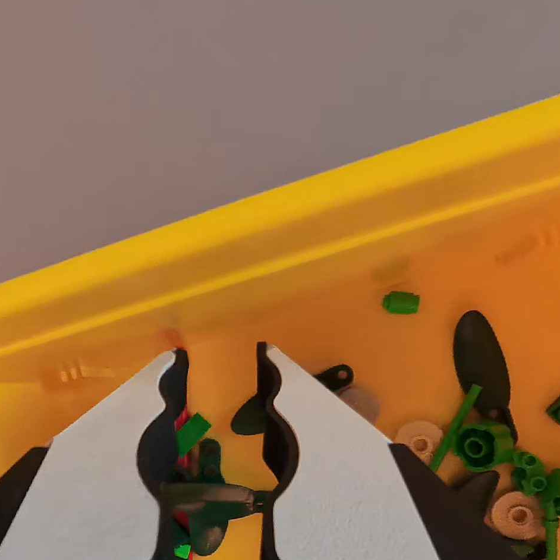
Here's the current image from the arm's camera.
How far away does the spot at pixel x=441, y=261 sit from the point where this was shot? Roughly is fine. Spell it out.
sixteen centimetres
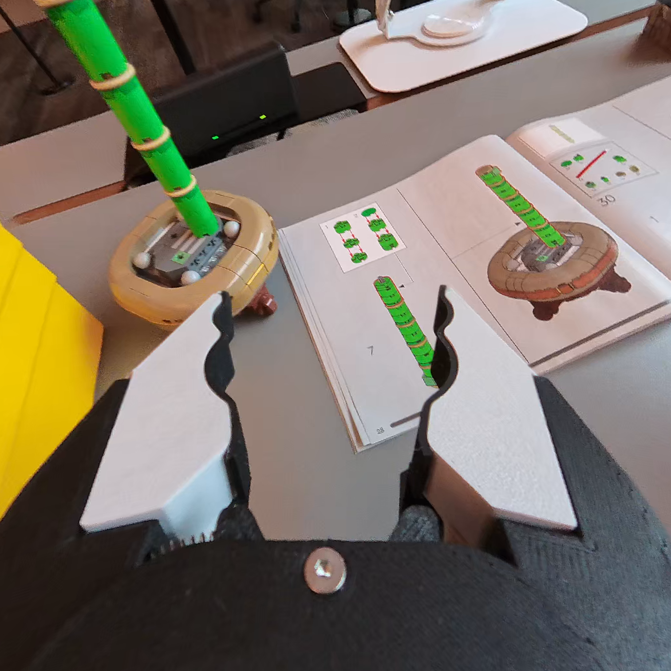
How far away does the spot at pixel x=594, y=396 sit from the point where this was shot? Roughly is fine. Spell it out.
eighteen centimetres
